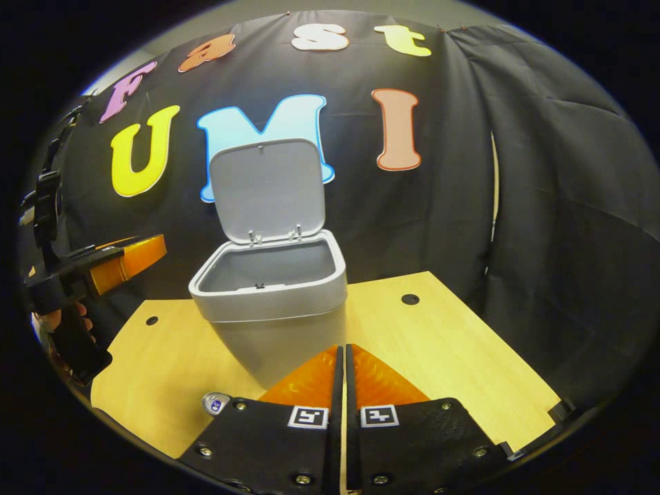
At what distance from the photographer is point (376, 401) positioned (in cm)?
7.3

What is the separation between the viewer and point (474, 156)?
1.659ft

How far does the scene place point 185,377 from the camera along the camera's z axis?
0.32m

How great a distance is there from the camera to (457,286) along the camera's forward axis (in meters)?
0.70

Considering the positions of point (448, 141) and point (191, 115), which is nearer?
point (191, 115)

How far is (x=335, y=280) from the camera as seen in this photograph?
0.748 ft

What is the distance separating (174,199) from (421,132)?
0.74 m

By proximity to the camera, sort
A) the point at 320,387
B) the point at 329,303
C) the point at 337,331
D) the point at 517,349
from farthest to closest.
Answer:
the point at 517,349 → the point at 337,331 → the point at 329,303 → the point at 320,387

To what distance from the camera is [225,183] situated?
0.33m

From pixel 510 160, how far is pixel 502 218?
202 millimetres

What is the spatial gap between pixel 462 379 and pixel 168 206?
33.76 inches

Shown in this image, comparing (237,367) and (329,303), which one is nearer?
(329,303)

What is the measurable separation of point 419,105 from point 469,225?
17.91 inches

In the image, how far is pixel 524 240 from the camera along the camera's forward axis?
43.0cm

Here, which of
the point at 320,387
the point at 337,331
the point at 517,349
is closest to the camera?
the point at 320,387

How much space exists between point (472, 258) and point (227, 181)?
743 millimetres

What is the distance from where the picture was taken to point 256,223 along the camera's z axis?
37.3 cm

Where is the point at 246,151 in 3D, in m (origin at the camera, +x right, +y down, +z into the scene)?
(-0.137, -0.176, 0.308)

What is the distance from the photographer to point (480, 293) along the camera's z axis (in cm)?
66.3

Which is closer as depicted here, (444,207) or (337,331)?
(337,331)

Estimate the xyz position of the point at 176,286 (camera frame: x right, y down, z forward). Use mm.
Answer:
(-533, 145, 613)

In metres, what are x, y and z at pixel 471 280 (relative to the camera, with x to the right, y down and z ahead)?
(0.510, 0.131, 0.667)

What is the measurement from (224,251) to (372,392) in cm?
34.6
